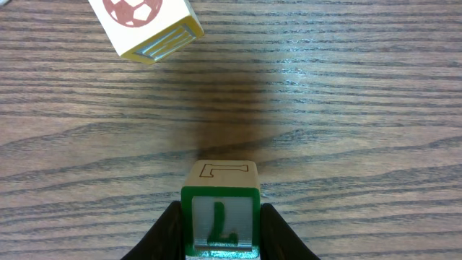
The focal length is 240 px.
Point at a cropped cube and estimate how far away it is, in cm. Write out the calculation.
Pixel: (220, 191)
Edges: (182, 209), (259, 209)
Apparent span = 259 - 182 = 77 px
Physical span: about 2.7 cm
Distance = focal length * physical span / apparent span = 240 * 2.7 / 77 = 8.4 cm
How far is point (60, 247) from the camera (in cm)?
13.1
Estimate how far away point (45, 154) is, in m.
0.122
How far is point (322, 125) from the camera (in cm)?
11.1
